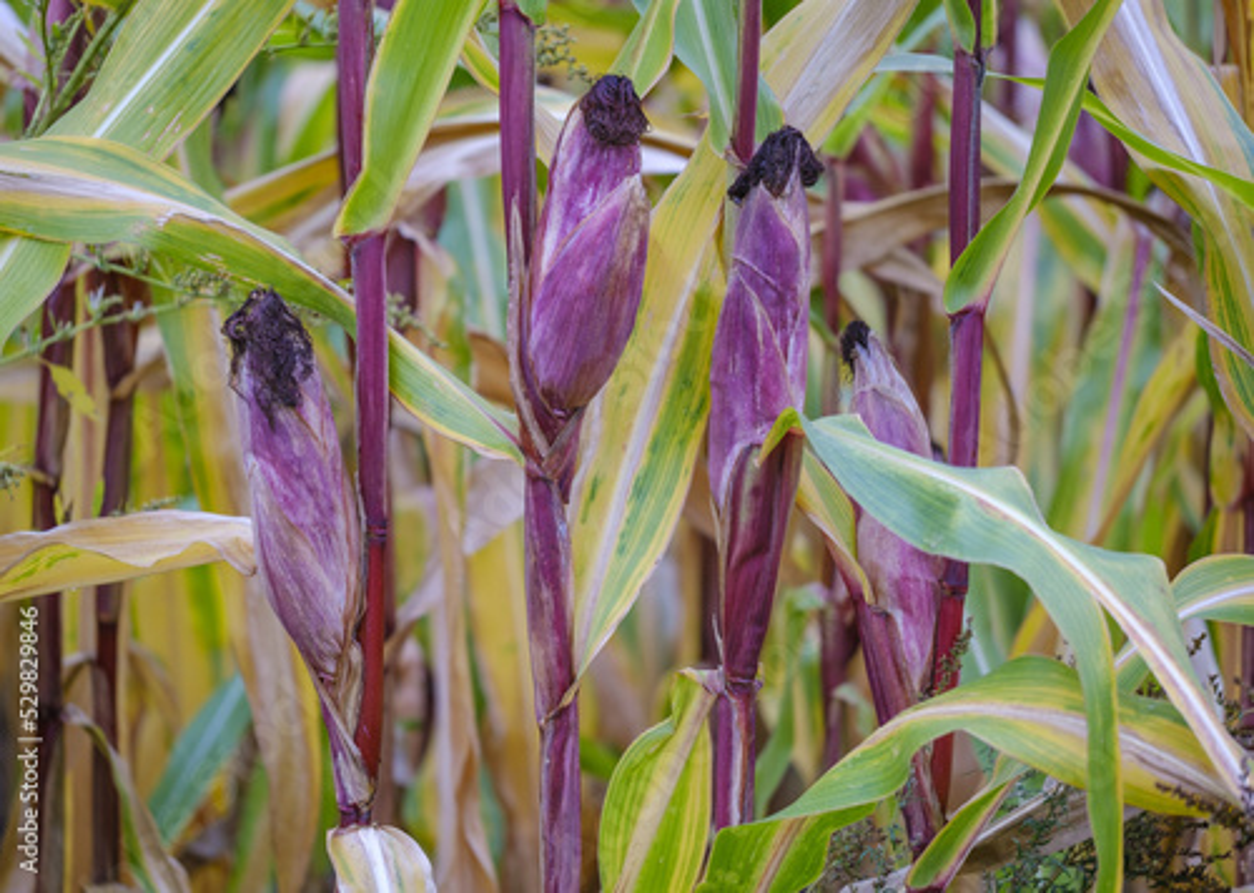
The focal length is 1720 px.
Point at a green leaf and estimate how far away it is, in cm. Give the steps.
Position in the image: (199, 758)
Edges: (161, 839), (242, 681)
Apparent span = √((242 − 161)² + (839 − 681)²) = 178 px
Actual span ≈ 11.7 cm
Distance from the camera = focal length × actual span / apparent span = 1720 × 11.7 / 178 = 113.1 cm
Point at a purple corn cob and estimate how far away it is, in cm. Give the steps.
Position in the image: (746, 425)
Edges: (721, 826), (776, 134)
Apparent span = √((776 − 721)² + (826 − 134)²) = 694 px
Actual span ≈ 28.7 cm
Distance from the camera = focal length × actual span / apparent span = 1720 × 28.7 / 694 = 71.1 cm
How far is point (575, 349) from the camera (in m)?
0.68
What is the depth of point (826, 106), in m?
0.81
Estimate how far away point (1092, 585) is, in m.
0.65
